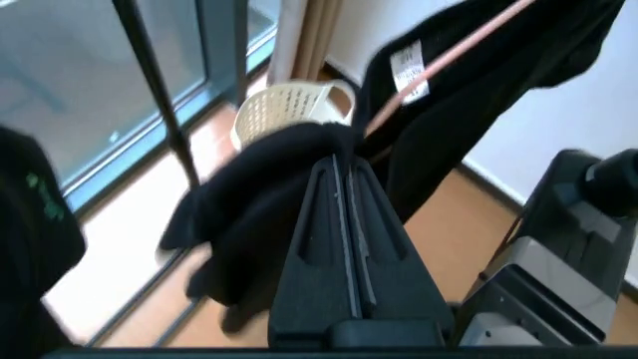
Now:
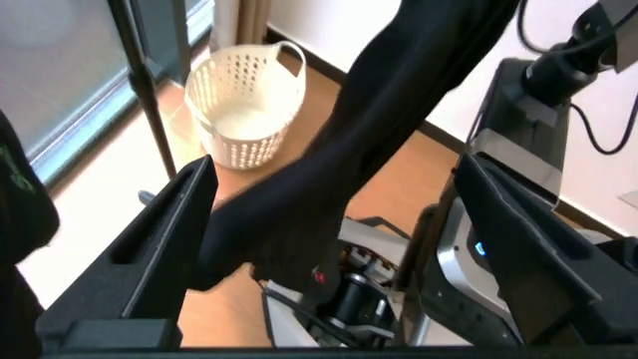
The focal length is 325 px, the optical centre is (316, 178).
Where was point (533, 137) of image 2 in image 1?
[585, 251]
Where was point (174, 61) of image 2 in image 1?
[232, 86]
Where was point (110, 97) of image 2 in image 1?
hidden
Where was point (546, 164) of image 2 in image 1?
[597, 288]
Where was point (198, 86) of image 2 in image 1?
[249, 116]
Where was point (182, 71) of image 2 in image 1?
[239, 95]
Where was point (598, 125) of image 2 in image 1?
out of view
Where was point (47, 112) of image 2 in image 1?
[113, 125]
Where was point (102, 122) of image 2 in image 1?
[158, 137]
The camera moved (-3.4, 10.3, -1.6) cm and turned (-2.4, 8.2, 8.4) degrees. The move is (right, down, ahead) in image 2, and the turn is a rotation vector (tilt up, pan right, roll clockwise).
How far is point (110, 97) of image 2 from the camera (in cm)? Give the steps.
In image 1: hidden, so can't triangulate
Depth ≈ 126.4 cm
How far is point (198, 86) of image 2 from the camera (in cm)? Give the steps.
In image 1: (249, 116)
Lens distortion: small
Without the rotation = (249, 116) rotated by (2.4, -8.2, -8.4) degrees = (188, 113)
Disparity in y = 113 - 86 = 27 px
Pixels from centre = 113 - 178 = -65 px
Depth = (focal length · move down - pixels from centre · move ahead) / disparity = (325 · 10.3 - (-65) · (-1.6)) / 27 = (3347.5 - 104) / 27 = 3243.5 / 27 = 120.1 cm
